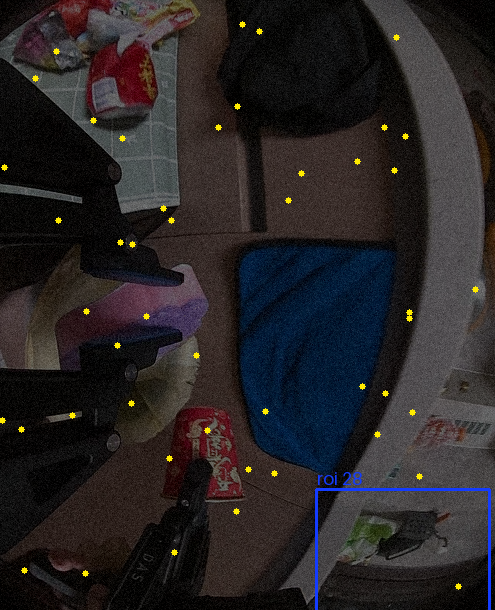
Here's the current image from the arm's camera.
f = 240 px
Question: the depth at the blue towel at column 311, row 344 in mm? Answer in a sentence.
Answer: It's about 231 millimeters away.

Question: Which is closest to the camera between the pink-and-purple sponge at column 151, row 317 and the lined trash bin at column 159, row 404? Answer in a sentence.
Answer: The closer one is the pink-and-purple sponge.

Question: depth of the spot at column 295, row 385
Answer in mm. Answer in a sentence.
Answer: The camera is 262 millimeters from the spot at column 295, row 385.

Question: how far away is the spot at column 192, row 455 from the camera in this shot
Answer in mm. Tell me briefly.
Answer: Estimated at 150 millimeters.

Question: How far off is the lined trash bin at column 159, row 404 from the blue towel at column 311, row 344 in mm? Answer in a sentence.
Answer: It's about 232 millimeters.

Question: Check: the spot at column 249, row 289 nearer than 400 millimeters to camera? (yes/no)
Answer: Yes.

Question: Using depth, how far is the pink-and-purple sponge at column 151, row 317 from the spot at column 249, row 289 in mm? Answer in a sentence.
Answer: It comes to 156 millimeters.

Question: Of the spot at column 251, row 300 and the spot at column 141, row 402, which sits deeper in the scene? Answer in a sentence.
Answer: My answer is the spot at column 141, row 402.

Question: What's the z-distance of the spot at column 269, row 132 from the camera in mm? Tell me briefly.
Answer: Maybe 186 millimeters.

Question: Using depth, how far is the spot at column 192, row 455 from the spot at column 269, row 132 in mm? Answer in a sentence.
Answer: They're about 296 millimeters apart.

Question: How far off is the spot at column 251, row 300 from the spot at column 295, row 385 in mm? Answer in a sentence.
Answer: The distance is about 114 millimeters.

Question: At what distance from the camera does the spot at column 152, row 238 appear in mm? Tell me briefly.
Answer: Approximately 335 millimeters.

